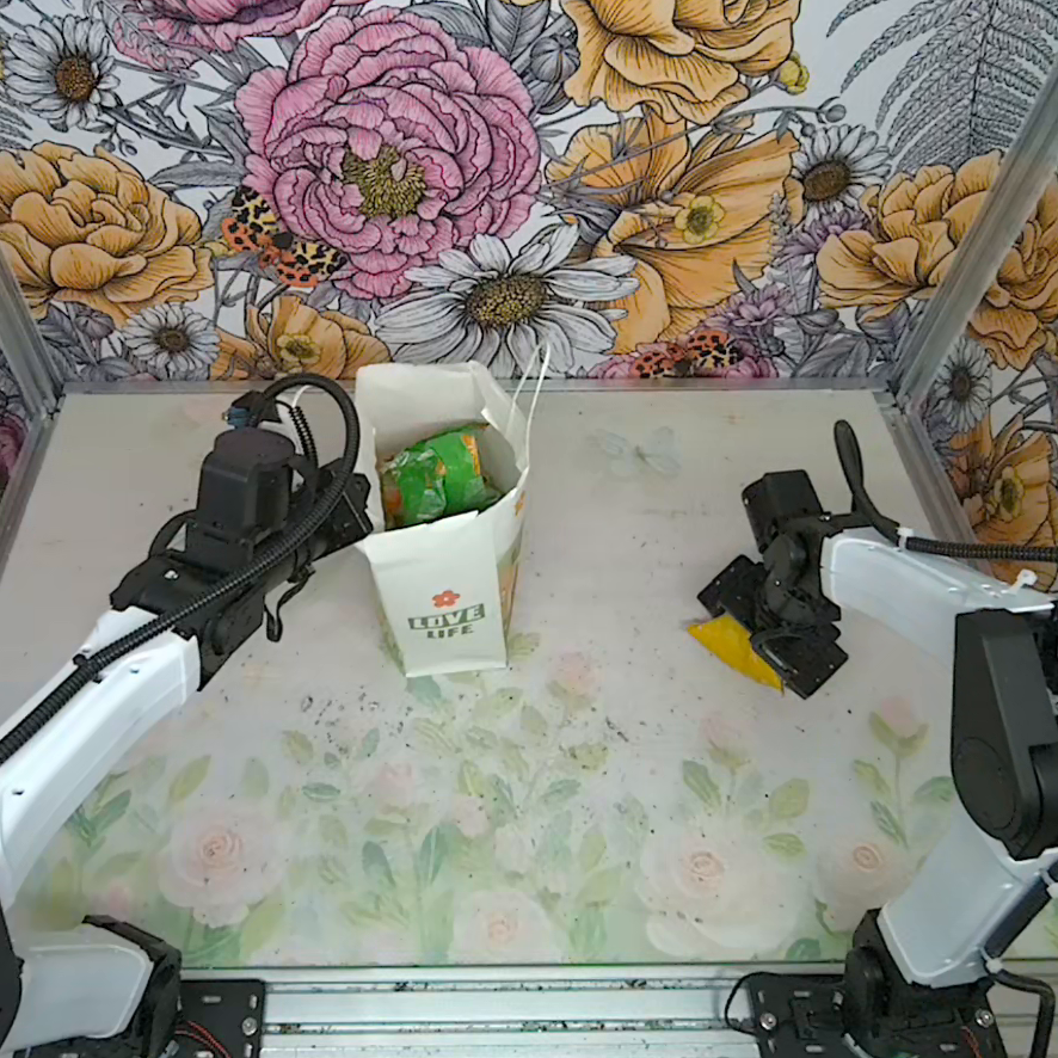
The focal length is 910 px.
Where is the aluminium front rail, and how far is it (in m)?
(601, 1031), 0.769 m
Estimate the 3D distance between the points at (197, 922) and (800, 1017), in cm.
52.2
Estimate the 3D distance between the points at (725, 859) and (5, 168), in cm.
105.0
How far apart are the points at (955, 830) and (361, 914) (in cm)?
49.5
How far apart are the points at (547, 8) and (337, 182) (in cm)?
29.4
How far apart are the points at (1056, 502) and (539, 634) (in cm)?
58.9
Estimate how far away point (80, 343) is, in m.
1.229
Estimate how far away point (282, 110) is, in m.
0.977
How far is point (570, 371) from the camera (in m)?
1.280
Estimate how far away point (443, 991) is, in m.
0.789
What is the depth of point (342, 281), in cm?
114.7
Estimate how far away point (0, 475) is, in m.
1.185
